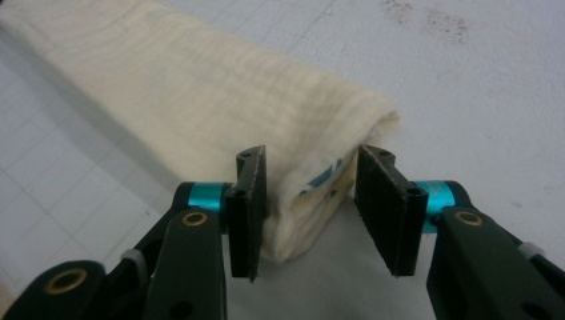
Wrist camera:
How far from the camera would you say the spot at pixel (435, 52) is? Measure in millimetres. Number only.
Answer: 142
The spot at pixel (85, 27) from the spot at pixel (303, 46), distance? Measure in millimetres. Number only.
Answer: 132
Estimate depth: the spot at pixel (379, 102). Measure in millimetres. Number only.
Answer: 99
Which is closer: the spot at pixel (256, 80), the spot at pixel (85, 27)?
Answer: spot at pixel (256, 80)
